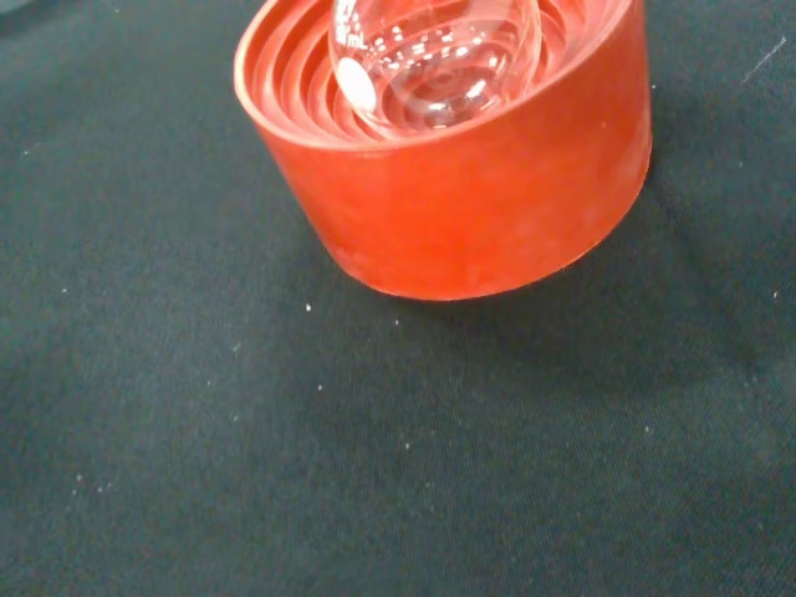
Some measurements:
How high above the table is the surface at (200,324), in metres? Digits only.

0.000

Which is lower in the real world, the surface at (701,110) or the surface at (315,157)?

surface at (701,110)

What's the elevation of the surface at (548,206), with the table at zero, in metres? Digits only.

0.020

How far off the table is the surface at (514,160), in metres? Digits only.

0.037

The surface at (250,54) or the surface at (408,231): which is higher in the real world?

surface at (250,54)

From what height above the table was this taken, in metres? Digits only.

0.138

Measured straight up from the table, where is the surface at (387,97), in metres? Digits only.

0.039

